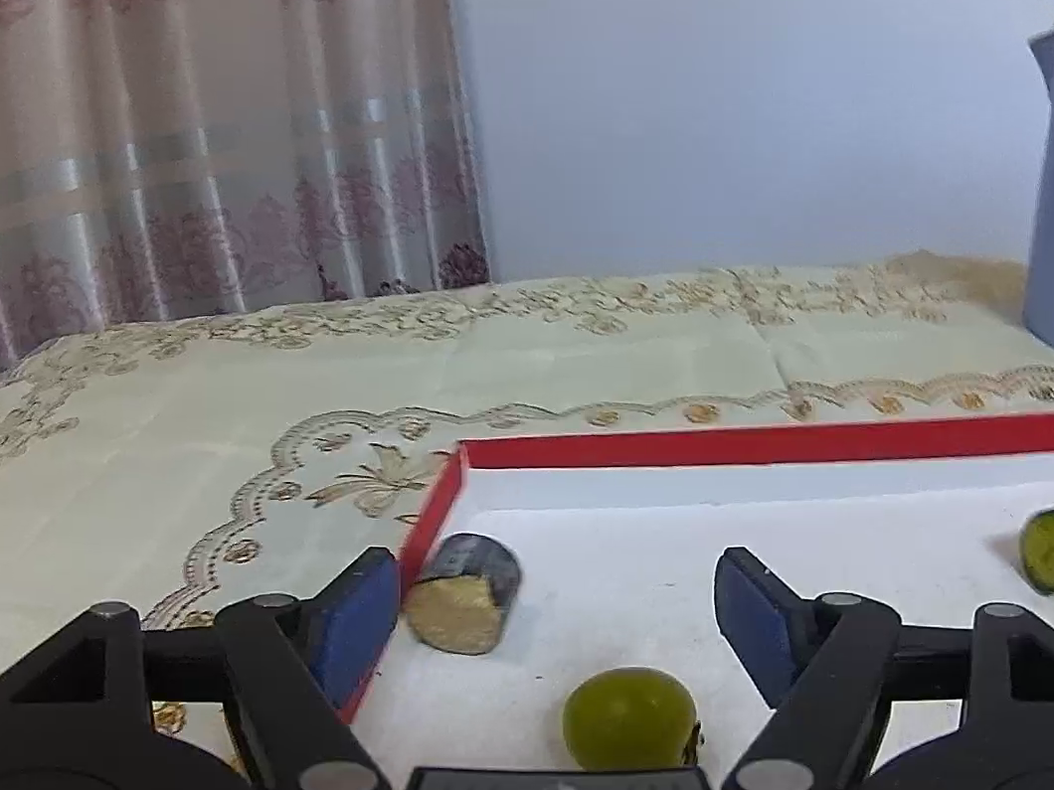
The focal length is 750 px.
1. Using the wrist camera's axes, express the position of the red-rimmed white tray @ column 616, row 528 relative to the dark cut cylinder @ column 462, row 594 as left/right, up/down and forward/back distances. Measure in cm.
5.5 centimeters right, then 0.8 centimeters up, then 7.3 centimeters forward
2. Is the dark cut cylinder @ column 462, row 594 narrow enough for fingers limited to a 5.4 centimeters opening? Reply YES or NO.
YES
